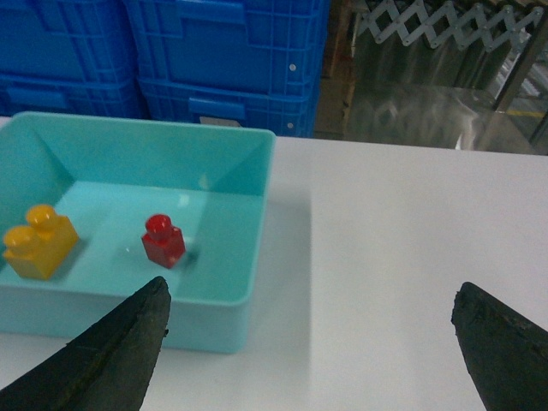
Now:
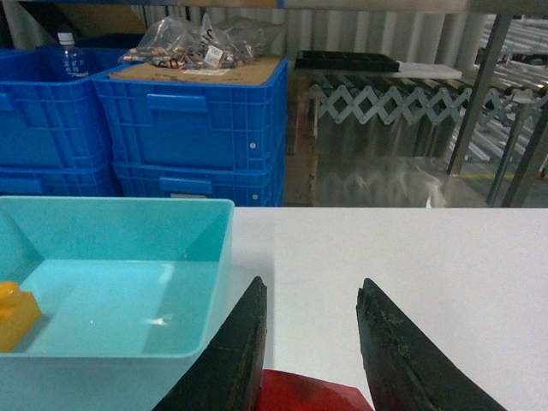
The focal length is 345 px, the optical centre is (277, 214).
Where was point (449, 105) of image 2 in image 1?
[510, 28]
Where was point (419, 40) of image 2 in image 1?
out of view
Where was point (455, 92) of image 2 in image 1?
[522, 12]
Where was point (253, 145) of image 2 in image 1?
[293, 67]
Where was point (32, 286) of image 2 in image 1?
[66, 209]
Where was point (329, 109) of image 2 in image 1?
[370, 25]
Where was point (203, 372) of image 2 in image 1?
on the gripper
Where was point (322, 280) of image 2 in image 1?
[361, 223]
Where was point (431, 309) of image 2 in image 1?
[474, 262]
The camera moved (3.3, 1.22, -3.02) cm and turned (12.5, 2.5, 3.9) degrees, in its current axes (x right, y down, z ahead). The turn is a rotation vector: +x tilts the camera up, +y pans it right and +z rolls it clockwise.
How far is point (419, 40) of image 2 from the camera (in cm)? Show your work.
Match in image 1: out of view, so can't triangulate
Depth ≈ 193.9 cm
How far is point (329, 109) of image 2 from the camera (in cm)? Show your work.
Match in image 1: (370, 25)
Lens distortion: small
Without the rotation = (370, 25) rotated by (-12.5, -2.5, -3.9) degrees = (337, 110)
Shift in x = 337 - 329 = 8 px, too small to triangulate
Depth ≈ 147.9 cm
